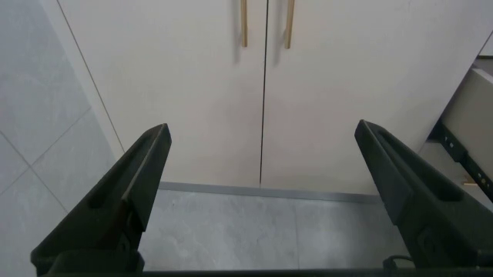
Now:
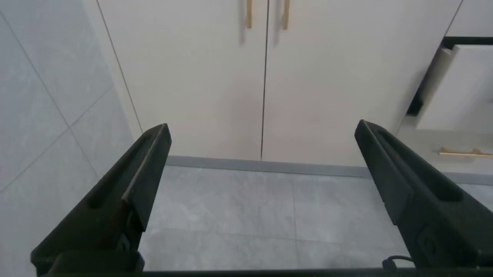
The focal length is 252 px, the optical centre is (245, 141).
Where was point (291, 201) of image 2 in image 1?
[294, 233]
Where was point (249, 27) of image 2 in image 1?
[244, 45]
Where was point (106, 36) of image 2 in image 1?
[77, 55]
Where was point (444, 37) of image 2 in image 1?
[478, 56]
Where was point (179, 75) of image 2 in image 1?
[165, 97]
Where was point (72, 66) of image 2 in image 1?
[32, 93]
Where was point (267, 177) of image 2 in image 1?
[267, 203]
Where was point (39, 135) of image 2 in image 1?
out of view
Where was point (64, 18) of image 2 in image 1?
[18, 37]
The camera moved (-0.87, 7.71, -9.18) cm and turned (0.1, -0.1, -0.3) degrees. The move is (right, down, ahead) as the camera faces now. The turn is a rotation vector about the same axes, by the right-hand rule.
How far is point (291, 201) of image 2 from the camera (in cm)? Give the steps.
Same point in image 1: (294, 233)
Lens distortion: small
Without the rotation = (294, 233) rotated by (-0.1, 0.1, 0.3) degrees = (294, 234)
Shift in y = 234 − 201 = 33 px
Pixels from centre = 234 − 141 = 93 px
Depth = (focal length × move down − pixels from centre × move ahead) ÷ shift = (252 × 7.71 − 93 × (-9.18)) ÷ 33 = (1942.92 − (-853.74)) ÷ 33 = 2796.66 ÷ 33 = 84.7 cm
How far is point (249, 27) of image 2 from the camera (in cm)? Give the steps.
Same point in image 1: (244, 45)
Lens distortion: small
Without the rotation = (244, 45) rotated by (-0.1, 0.1, 0.3) degrees = (245, 46)
Shift in y = 46 − 27 = 19 px
Pixels from centre = 46 − 141 = -95 px
Depth = (focal length × move down − pixels from centre × move ahead) ÷ shift = (252 × 7.71 − (-95) × (-9.18)) ÷ 19 = (1942.92 − 872.1) ÷ 19 = 1070.82 ÷ 19 = 56.4 cm
